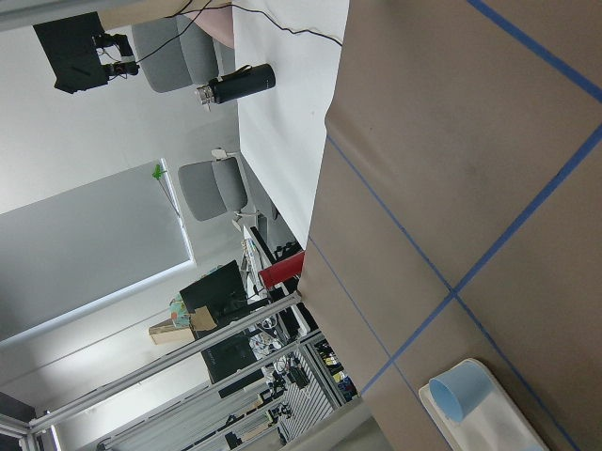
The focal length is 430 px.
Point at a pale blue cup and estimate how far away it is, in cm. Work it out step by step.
Position in the image: (458, 389)
Endpoints: (439, 406), (479, 366)
Apparent span = sqrt((479 - 439)^2 + (406 - 366)^2) = 57 px
Real span ≈ 9.8 cm
Distance = focal length * real span / apparent span = 430 * 9.8 / 57 = 73.9 cm
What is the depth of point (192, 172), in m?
3.077
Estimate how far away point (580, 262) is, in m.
0.482
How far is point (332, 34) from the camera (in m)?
0.923
